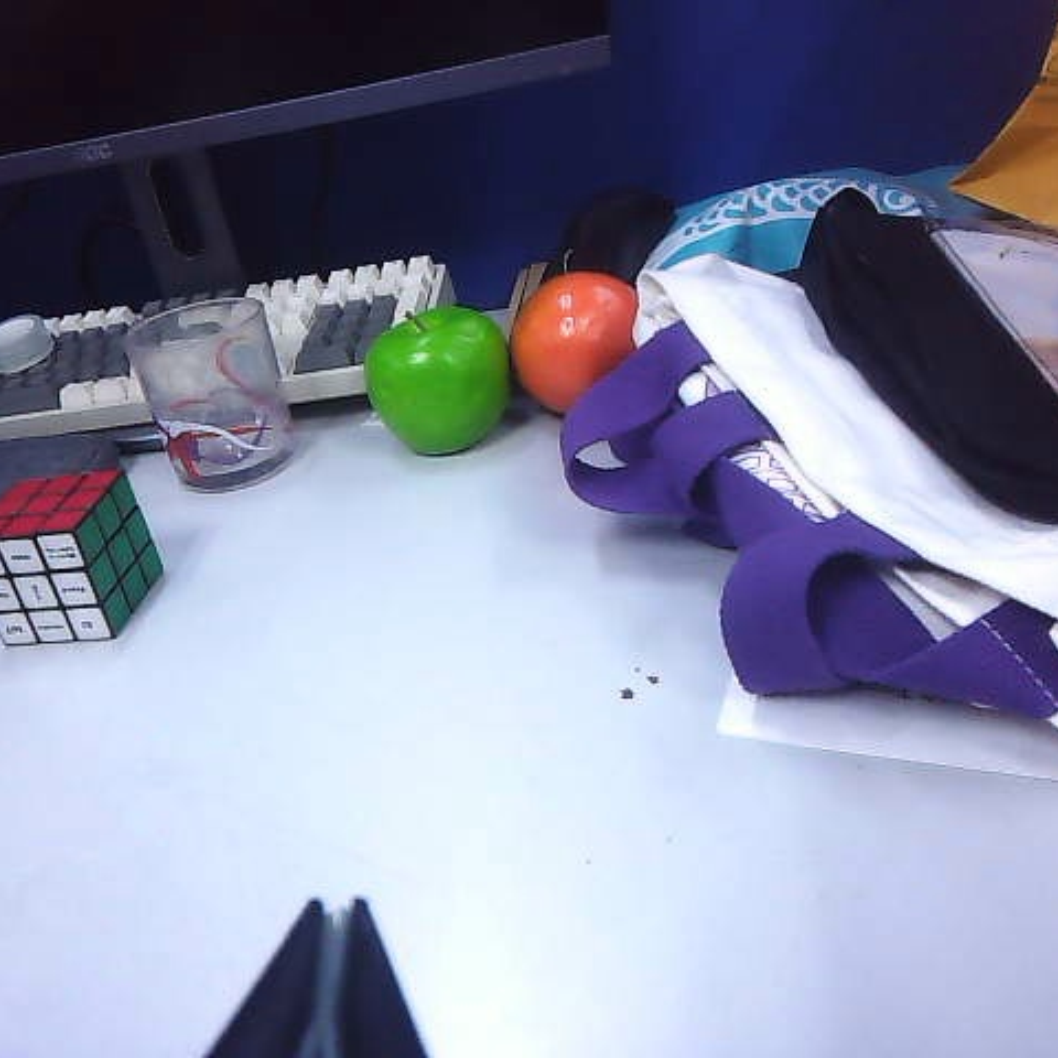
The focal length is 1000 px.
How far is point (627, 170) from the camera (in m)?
0.680
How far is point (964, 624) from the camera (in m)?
0.285
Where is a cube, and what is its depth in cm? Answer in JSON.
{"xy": [60, 560], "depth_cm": 43.2}
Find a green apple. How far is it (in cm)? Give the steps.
Pixel: (439, 369)
Endpoints: (437, 307), (437, 452)
Apparent size = 452 - 307 = 145 px
True size ≈ 7.7 cm
Distance = focal length · true size / apparent size = 1000 · 7.7 / 145 = 53.1 cm
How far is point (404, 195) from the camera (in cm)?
70.9
